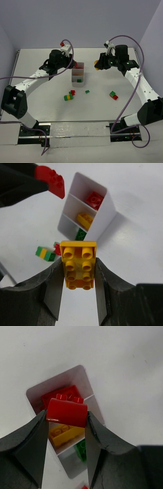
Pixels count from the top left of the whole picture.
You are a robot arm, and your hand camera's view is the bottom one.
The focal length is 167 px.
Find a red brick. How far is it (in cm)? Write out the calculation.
Pixel: (66, 412)
Edge pixels: (65, 424), (69, 401)
Apparent size = √((69 - 65)² + (424 - 401)²) = 23 px
Physical size ≈ 2.0 cm
Depth = focal length · physical size / apparent size = 167 · 2.0 / 23 = 14.5 cm
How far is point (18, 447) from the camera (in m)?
0.068
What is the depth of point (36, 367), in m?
0.371
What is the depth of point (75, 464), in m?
0.326
